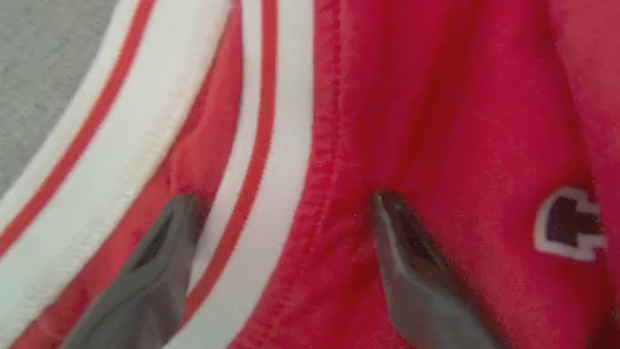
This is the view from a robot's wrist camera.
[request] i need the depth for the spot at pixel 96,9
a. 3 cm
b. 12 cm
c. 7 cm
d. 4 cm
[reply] b
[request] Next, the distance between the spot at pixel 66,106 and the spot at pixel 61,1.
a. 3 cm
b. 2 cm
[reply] a
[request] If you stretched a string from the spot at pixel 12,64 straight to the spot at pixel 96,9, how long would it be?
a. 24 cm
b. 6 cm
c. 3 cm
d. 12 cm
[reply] c
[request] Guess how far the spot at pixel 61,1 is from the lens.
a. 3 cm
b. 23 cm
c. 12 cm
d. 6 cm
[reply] c
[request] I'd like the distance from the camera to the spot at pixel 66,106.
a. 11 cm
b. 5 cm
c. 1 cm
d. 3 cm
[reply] a
